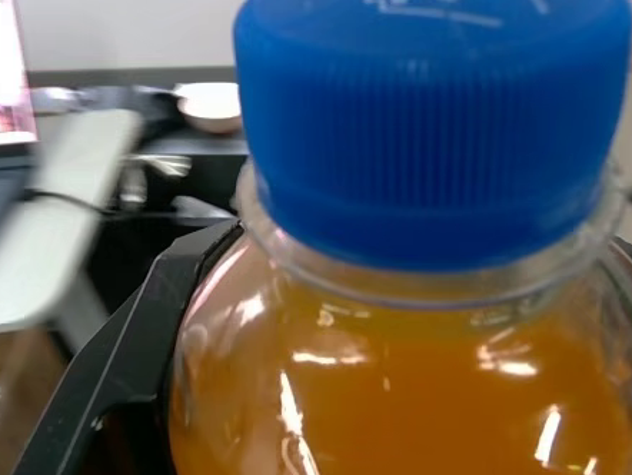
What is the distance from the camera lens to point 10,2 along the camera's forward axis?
58.6 centimetres

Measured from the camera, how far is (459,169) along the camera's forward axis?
0.194 ft

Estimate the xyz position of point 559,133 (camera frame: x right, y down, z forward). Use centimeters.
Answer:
(2.5, -1.1, 5.7)

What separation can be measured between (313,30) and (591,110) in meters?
0.031

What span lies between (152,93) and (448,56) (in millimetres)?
751

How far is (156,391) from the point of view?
63mm

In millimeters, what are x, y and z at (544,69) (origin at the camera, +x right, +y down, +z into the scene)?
(21, -16, 51)

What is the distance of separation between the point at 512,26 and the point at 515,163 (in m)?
0.014

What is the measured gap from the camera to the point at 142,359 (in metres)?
0.066

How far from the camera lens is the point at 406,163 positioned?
59mm

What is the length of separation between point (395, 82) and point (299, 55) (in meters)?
0.011

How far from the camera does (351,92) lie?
0.181ft

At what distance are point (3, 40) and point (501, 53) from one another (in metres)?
0.677

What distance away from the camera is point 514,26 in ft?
0.175

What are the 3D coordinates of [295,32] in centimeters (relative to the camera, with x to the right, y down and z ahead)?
(-0.2, -2.2, 6.0)

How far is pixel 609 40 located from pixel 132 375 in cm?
6.2

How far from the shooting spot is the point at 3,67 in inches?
24.11

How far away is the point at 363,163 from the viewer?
60 mm
